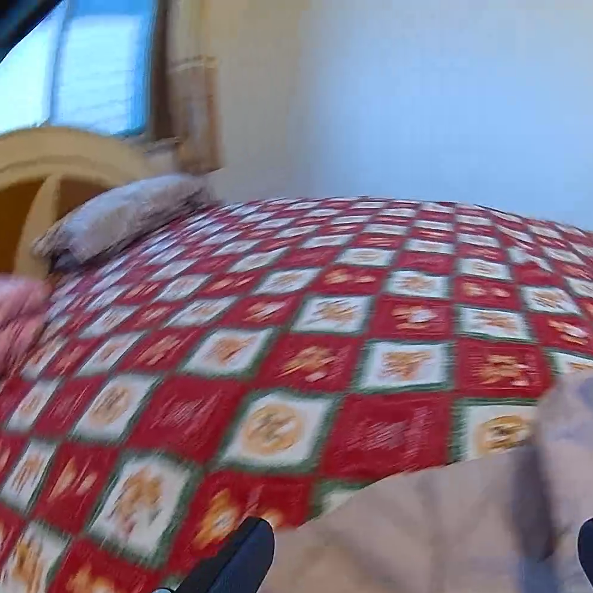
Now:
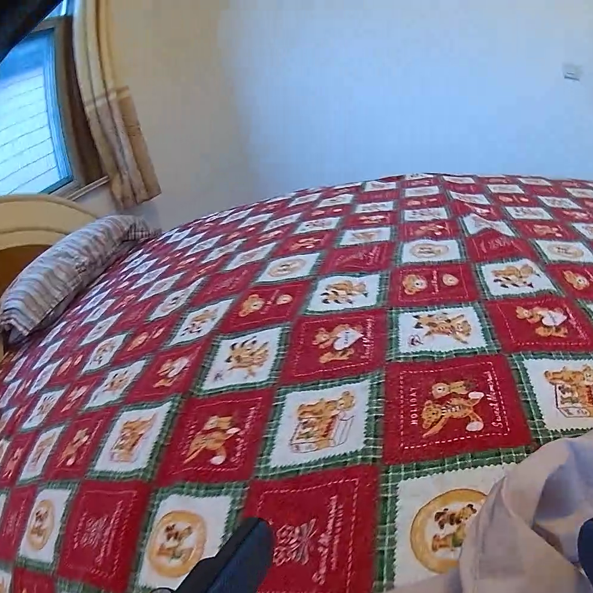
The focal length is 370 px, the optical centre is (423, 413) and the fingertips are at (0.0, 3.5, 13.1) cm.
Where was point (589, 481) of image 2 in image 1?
[591, 405]
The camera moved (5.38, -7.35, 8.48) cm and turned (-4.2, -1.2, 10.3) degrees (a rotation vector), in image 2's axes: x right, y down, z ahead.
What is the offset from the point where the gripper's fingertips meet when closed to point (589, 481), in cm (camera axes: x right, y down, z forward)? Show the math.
Same point in image 1: (591, 405)
Lens distortion: too large to triangulate
Depth by eye ≈ 13.8 cm
Right of the camera ≈ 6.8 cm
Down from the camera ≈ 2.8 cm
From the fingertips = (right, down, depth) - fingertips = (6.8, 2.8, 13.8) - (0.0, 3.5, 13.1) = (6.8, -0.7, 0.7) cm
If I closed now, would that point be between the fingertips? no
